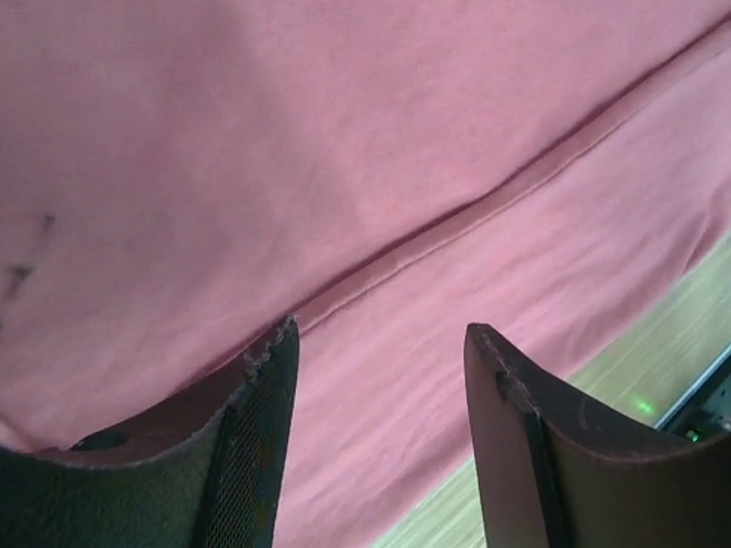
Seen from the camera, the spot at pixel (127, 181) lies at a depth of 0.143 m.
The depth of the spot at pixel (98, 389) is 0.161 m.
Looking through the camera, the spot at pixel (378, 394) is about 0.225 m away.
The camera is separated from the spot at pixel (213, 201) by 0.157 m.
